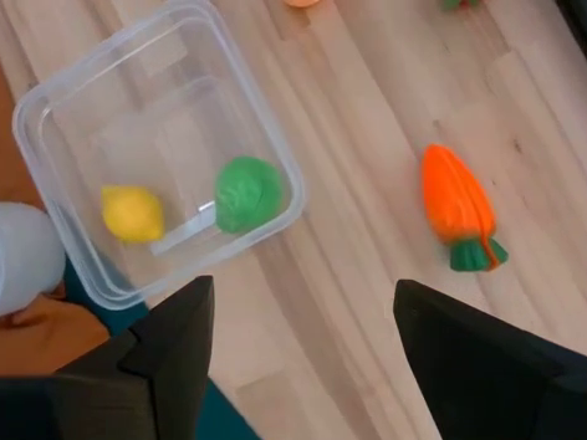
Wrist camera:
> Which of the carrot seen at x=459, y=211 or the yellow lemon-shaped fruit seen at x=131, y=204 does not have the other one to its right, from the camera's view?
the carrot
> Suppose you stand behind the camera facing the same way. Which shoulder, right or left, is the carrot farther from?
left
